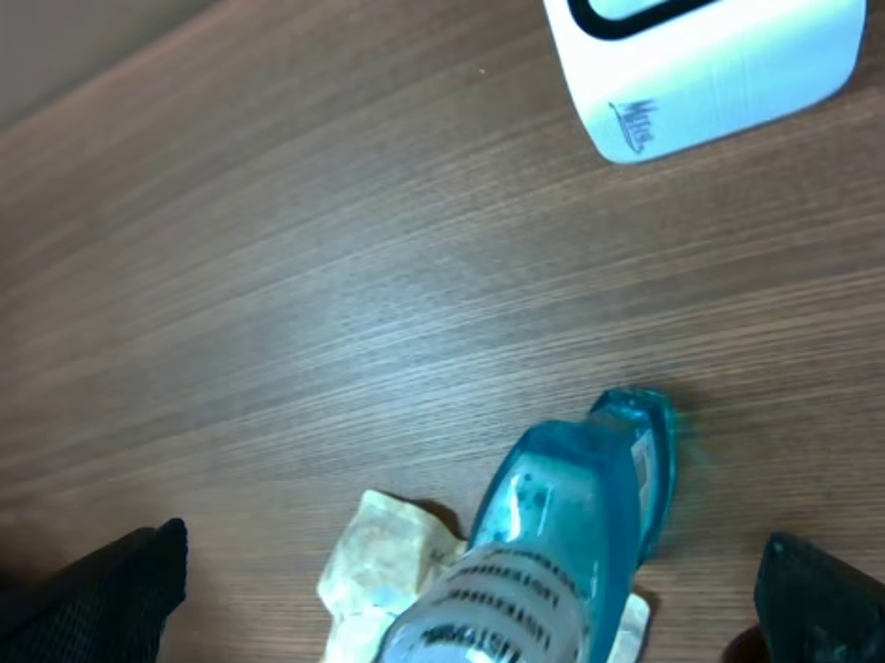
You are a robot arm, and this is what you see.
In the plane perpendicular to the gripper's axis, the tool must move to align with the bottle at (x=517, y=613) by 10 millimeters right and 17 millimeters down.
